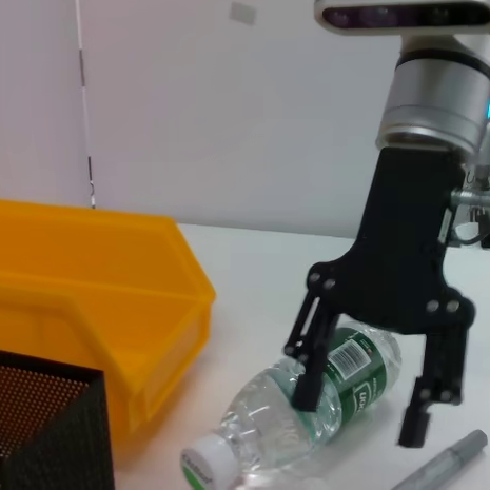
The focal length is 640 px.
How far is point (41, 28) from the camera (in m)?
0.69
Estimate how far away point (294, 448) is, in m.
0.39
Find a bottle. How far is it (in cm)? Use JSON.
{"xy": [261, 434], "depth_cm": 37.4}
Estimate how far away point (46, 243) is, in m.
0.50
